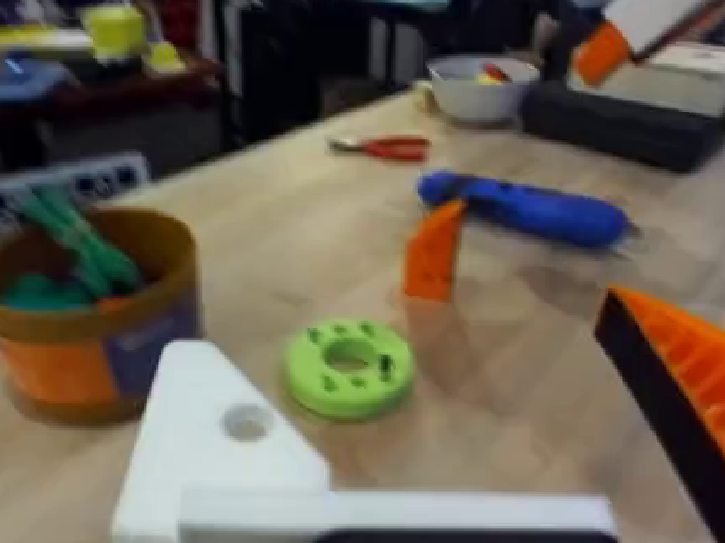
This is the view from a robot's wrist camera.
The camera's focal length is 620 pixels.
Of the surface at <46, 217> and the surface at <381, 158>, nearest the camera position is the surface at <46, 217>.
The z-distance from the camera to the surface at <383, 445> is 15.1 in.
The surface at <373, 305> sits 20.2 in from the camera.
The camera is separated from the surface at <695, 10> by 14.0 in.
In the real scene, the surface at <381, 158> and the surface at <459, 203> are separated by 12.8 in, point to point.
Measured from the camera, the surface at <459, 203> is 19.2 in away.
From the lens, the surface at <448, 190> is about 25.5 in away.
